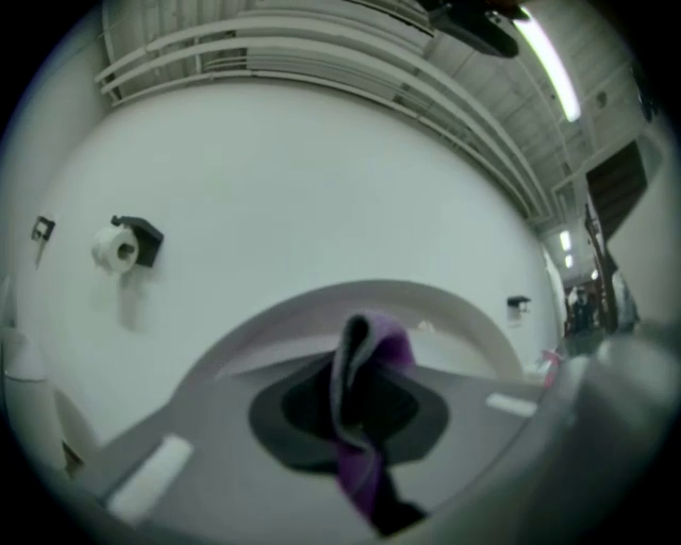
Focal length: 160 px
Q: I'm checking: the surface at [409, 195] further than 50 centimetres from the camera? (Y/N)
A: Y
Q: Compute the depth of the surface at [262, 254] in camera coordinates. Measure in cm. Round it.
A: 37 centimetres
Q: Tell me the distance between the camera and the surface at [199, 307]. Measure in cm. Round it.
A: 29 centimetres
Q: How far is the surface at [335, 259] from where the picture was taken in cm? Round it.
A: 42 centimetres
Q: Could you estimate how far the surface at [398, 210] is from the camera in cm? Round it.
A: 56 centimetres
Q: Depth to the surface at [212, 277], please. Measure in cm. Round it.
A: 32 centimetres
